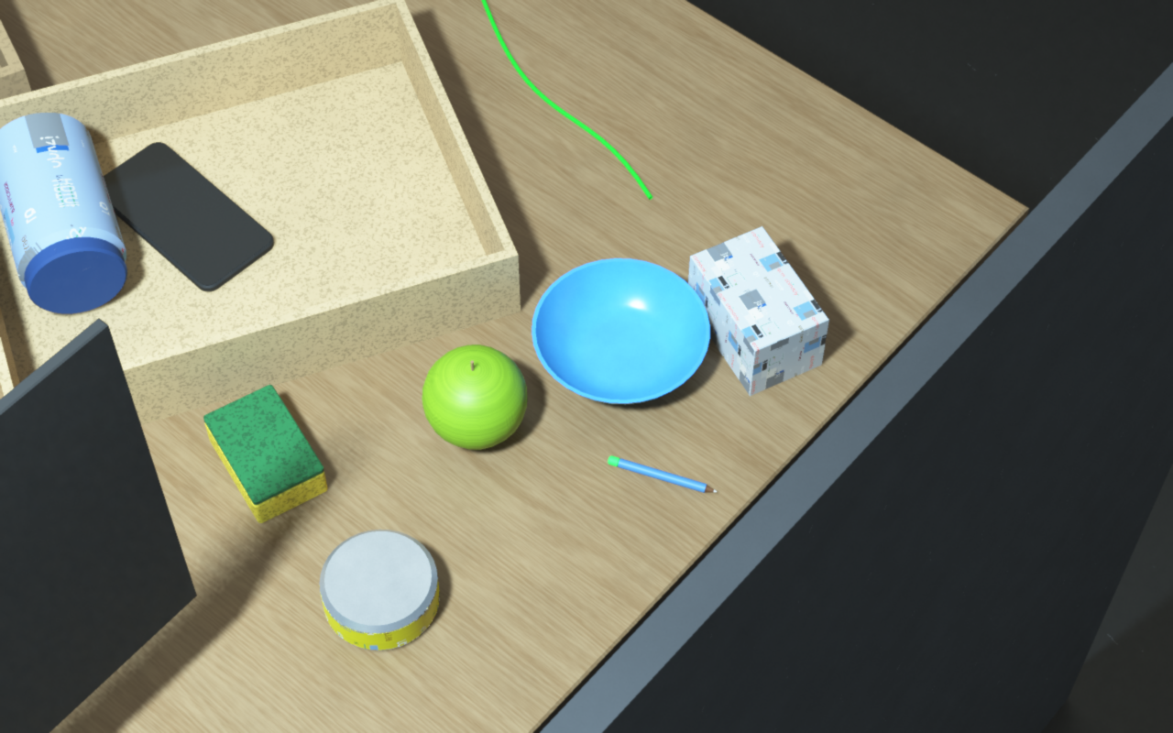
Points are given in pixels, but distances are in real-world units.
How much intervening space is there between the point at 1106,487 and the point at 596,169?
1.627 feet

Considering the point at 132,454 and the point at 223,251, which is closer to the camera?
the point at 132,454

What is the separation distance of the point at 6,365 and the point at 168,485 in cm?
14.9

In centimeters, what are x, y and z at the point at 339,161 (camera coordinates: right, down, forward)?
(-20.9, -17.4, 173.9)

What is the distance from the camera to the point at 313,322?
5.140 feet

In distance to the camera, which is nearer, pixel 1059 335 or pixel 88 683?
pixel 1059 335

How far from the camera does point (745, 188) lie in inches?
67.97

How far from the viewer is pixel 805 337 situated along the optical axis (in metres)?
1.577

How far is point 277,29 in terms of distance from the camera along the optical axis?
5.667 feet

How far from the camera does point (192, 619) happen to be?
149.5 centimetres

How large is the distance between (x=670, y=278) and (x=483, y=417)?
0.686 feet

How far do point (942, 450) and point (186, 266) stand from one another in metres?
0.788

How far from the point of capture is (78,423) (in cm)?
117.7

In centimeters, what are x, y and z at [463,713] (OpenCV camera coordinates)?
(-8.7, 24.6, 145.3)

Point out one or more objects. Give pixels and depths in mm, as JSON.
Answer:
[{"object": "phone", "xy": [185, 217], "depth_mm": 1694}]

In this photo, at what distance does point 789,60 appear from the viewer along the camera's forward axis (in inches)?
108.44

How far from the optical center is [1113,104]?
8.891 ft

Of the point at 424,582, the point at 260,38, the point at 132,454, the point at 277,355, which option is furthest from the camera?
the point at 260,38
